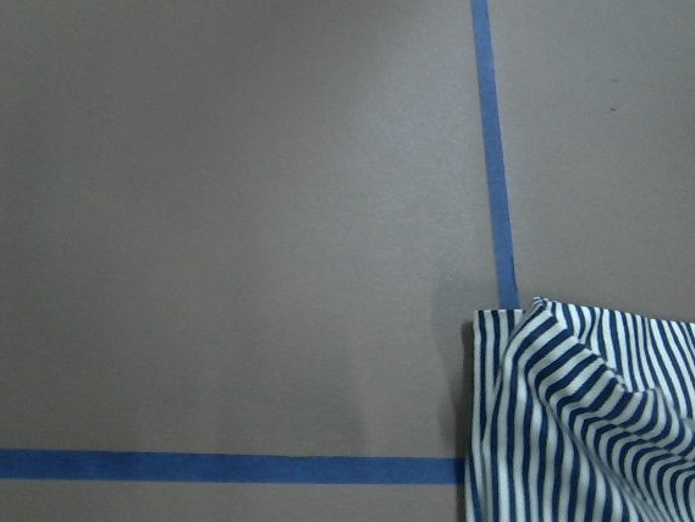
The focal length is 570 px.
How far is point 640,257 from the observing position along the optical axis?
280 millimetres

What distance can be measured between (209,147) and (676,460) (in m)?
0.240

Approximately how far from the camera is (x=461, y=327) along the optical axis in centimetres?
24.9

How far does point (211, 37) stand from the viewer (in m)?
0.278

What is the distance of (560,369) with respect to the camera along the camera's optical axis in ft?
0.761

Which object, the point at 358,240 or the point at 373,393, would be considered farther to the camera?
the point at 358,240

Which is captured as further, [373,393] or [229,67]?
[229,67]

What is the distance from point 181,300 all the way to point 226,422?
5.2 centimetres

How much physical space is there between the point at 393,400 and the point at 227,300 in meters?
0.080

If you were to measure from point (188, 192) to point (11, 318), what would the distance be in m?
0.084

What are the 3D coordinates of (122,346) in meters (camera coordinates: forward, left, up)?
(0.219, 0.087, -0.033)

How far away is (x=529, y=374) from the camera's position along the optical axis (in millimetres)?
233

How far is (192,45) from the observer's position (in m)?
0.274

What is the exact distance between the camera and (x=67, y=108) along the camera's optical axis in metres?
0.250

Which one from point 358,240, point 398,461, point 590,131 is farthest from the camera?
point 590,131

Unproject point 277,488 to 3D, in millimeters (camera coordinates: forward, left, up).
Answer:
(212, 26, -85)

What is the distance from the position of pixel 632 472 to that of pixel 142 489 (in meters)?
0.192

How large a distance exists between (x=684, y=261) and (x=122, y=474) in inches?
10.78

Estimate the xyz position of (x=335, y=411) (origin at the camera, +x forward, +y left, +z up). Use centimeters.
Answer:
(22.6, 0.5, -6.0)

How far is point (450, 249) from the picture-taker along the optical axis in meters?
0.261

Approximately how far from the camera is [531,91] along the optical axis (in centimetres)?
30.5

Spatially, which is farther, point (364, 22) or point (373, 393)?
point (364, 22)

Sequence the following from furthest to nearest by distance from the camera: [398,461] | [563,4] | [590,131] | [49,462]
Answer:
[563,4]
[590,131]
[398,461]
[49,462]
